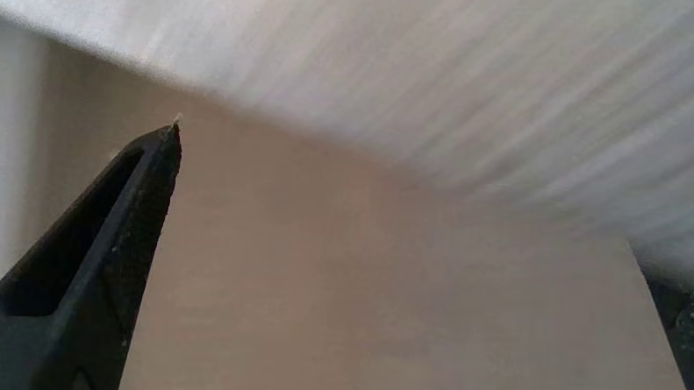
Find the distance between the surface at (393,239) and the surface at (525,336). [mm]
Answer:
approximately 101 millimetres
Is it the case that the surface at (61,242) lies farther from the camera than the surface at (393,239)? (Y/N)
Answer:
N
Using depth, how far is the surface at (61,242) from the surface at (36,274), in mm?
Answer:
approximately 7 millimetres
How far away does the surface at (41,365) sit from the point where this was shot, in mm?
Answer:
approximately 66 millimetres
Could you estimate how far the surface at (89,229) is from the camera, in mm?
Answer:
approximately 90 millimetres
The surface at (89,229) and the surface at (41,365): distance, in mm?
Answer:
approximately 28 millimetres
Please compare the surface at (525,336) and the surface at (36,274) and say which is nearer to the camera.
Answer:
the surface at (36,274)
